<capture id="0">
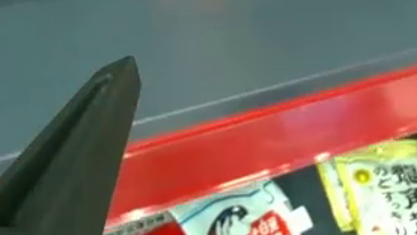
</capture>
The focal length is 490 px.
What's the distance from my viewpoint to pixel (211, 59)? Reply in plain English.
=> Along the camera's viewing axis, pixel (211, 59) is 28.6 centimeters out.
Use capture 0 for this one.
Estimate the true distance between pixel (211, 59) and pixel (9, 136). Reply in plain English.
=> The distance separating pixel (211, 59) and pixel (9, 136) is roughly 11.0 centimeters.
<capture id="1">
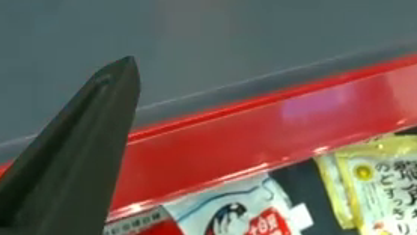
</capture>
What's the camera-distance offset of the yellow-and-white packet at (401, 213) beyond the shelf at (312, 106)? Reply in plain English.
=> Along the optical axis, the yellow-and-white packet at (401, 213) is offset behind the shelf at (312, 106) by 35.0 centimeters.
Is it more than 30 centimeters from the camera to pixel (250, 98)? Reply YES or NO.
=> NO
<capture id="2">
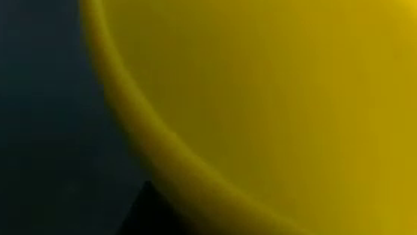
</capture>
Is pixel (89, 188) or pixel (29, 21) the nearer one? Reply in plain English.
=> Looking at pixel (89, 188) and pixel (29, 21), what sits nearer the lens is pixel (89, 188).
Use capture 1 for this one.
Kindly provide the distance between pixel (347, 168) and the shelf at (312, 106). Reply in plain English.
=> A straight line from pixel (347, 168) to the shelf at (312, 106) would be 42.5 centimeters long.
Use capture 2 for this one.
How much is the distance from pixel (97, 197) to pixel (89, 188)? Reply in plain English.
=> A string stretched from pixel (97, 197) to pixel (89, 188) would measure 0.6 centimeters.
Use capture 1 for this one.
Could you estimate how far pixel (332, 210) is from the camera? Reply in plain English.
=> In camera coordinates, pixel (332, 210) has a depth of 63.6 centimeters.
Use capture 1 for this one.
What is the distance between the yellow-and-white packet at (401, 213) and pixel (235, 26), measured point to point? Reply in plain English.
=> The yellow-and-white packet at (401, 213) and pixel (235, 26) are 42.6 centimeters apart.
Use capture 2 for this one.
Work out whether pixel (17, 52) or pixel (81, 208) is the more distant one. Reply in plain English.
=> Of pixel (17, 52) and pixel (81, 208), the one sitting further away is pixel (17, 52).
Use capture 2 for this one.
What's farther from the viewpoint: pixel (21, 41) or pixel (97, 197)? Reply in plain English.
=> Between pixel (97, 197) and pixel (21, 41), the one that lies farther from the camera is pixel (21, 41).
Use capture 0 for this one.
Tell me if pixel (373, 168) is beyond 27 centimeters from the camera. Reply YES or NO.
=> YES
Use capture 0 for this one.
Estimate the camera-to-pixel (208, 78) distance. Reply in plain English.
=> The camera sees pixel (208, 78) at a depth of 27.5 centimeters.
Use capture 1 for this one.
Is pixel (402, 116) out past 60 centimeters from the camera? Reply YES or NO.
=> NO
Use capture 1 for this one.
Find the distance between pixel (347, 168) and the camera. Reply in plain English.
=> The camera is separated from pixel (347, 168) by 64.2 centimeters.
